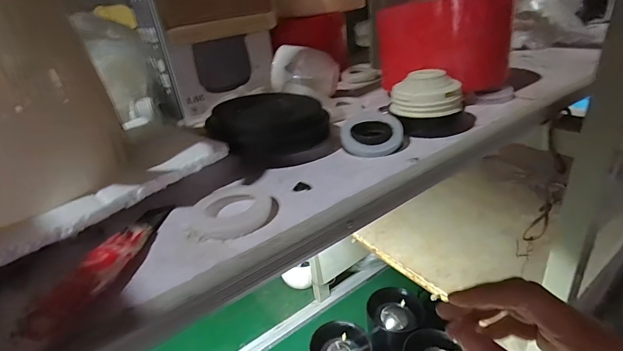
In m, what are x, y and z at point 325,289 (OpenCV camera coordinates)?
(0.041, 0.347, 1.079)

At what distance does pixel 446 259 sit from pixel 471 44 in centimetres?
50.7

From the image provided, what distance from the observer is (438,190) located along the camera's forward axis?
100.6cm

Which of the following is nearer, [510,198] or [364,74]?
[364,74]

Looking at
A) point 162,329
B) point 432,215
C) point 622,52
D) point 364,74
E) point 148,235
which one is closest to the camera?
point 162,329

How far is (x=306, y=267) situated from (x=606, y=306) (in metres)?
0.769

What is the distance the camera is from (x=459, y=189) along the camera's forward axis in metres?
0.994

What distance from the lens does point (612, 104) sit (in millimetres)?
338

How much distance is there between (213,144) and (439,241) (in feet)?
2.181

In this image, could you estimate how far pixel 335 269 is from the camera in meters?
1.056

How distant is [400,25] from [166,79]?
0.306m

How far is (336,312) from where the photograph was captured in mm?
1117

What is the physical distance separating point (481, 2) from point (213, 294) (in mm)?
396

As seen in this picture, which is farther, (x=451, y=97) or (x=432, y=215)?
(x=432, y=215)

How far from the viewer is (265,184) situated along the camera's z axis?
0.289 m

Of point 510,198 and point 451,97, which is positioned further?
point 510,198

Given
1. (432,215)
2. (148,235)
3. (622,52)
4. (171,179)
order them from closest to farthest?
(148,235), (171,179), (622,52), (432,215)

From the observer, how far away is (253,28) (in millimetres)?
484

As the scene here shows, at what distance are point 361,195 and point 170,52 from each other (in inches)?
12.90

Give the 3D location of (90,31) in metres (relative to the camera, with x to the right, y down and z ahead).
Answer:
(-0.322, -0.209, 0.513)

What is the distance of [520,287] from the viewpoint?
0.225 metres

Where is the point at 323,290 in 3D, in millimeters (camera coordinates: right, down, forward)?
(36, 351, 1077)

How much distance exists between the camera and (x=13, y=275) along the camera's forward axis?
0.213 m
